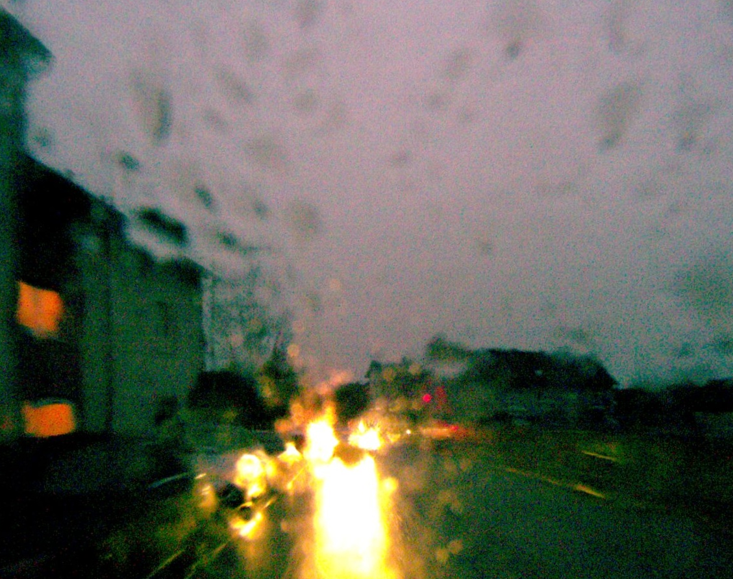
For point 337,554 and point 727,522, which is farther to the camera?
point 727,522

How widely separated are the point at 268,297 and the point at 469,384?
2278 inches

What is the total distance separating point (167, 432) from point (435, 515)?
11706 mm

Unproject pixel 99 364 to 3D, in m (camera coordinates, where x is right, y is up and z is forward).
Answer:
(-6.96, -1.96, 15.39)

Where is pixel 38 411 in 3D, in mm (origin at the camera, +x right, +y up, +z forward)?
(-6636, -2455, 11749)

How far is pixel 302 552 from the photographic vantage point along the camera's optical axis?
23.8ft

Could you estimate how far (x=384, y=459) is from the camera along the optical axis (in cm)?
2631

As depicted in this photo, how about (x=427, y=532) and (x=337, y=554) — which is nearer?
(x=337, y=554)

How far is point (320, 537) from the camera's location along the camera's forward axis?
8.41 meters

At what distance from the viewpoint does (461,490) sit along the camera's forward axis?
13.6 metres

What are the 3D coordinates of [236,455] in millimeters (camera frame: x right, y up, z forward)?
(-2438, -3099, 10774)

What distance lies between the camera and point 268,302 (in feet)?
55.8

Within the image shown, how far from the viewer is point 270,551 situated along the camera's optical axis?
24.5 feet

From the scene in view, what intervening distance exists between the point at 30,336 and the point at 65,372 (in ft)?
3.44

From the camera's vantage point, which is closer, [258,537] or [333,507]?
[258,537]

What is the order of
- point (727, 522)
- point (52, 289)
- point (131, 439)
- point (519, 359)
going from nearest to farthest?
point (727, 522) → point (52, 289) → point (131, 439) → point (519, 359)

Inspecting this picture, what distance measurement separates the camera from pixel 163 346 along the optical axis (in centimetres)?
1932

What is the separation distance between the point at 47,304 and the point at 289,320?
6.23 metres

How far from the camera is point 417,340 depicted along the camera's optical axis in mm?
38394

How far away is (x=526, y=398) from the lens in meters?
72.9

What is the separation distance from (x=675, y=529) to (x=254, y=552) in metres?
6.11

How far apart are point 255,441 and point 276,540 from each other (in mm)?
5395

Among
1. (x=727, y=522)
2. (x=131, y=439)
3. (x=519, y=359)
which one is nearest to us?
(x=727, y=522)
